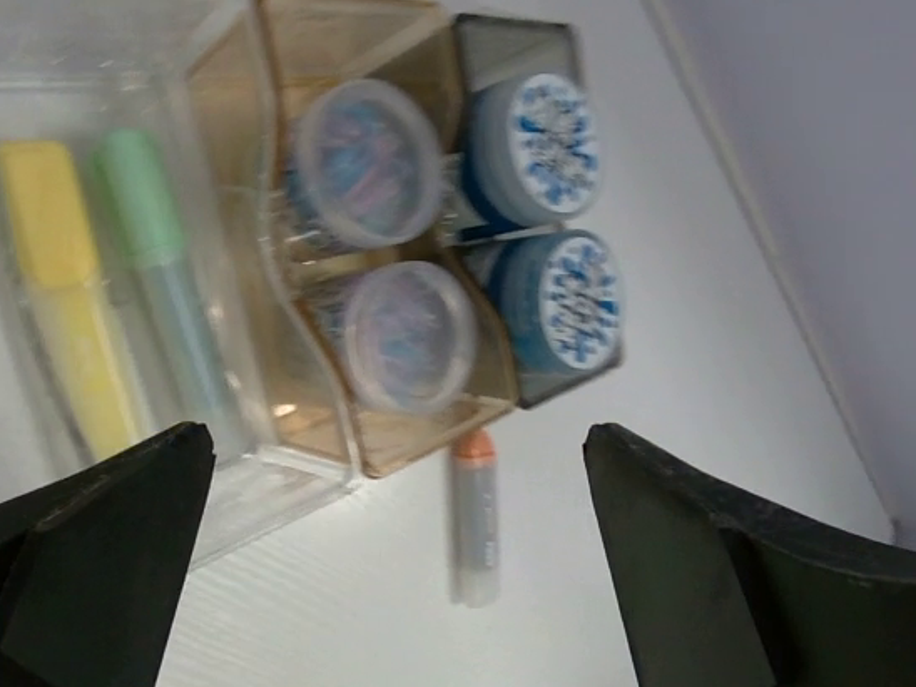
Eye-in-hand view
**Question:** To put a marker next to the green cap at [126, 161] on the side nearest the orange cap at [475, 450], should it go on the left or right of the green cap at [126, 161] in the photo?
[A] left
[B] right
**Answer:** B

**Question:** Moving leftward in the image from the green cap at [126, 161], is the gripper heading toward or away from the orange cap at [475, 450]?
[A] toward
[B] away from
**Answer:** B

